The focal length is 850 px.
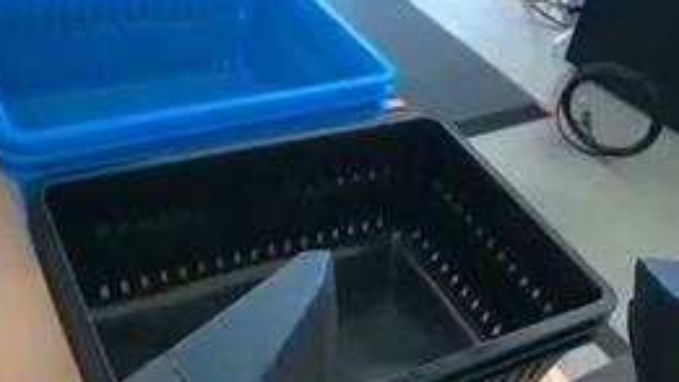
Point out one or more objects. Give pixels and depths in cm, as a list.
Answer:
- black baskets [414, 302]: 32.8 cm

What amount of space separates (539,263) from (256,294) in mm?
215

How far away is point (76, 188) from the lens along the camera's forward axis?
0.273 meters

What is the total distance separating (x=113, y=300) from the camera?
11.81 inches

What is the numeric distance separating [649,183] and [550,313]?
6.869 feet

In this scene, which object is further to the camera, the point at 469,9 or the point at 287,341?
the point at 469,9

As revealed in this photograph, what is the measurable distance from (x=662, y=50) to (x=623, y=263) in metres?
0.763

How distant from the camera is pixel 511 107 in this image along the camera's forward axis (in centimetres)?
242.7

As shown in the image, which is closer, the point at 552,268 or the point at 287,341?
the point at 287,341

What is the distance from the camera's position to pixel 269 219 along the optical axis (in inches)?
12.49

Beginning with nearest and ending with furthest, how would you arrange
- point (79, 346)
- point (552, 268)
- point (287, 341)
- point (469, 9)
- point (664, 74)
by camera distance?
point (287, 341), point (79, 346), point (552, 268), point (664, 74), point (469, 9)

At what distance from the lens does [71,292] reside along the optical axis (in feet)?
0.773

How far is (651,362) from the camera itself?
9.6 centimetres

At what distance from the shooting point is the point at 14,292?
32.0cm

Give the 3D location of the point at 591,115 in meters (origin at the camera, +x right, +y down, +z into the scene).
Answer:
(0.746, -0.222, 2.416)

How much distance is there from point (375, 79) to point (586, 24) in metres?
2.326

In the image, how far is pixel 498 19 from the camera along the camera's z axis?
2.904 m

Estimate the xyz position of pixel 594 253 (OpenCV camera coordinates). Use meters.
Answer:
(0.606, 0.147, 1.959)
